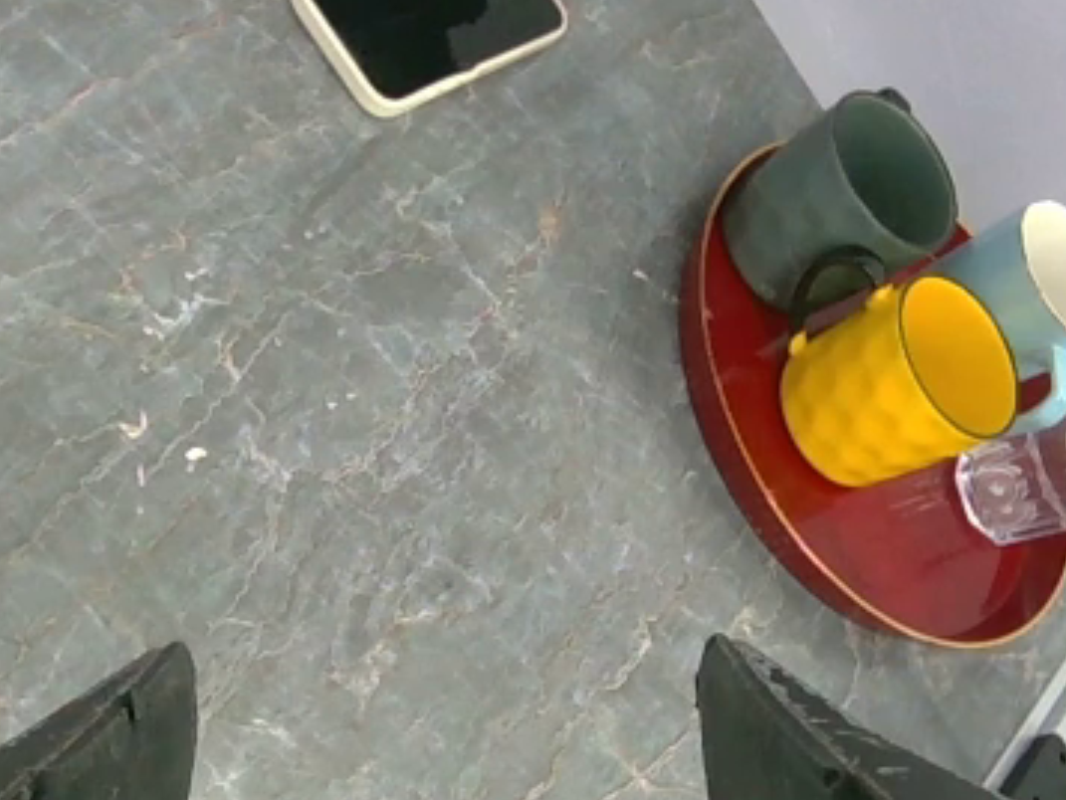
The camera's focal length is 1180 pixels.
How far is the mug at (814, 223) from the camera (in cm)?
59.3
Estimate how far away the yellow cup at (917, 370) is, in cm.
56.9
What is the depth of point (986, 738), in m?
0.632
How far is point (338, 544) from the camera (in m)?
0.460
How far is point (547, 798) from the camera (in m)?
0.475
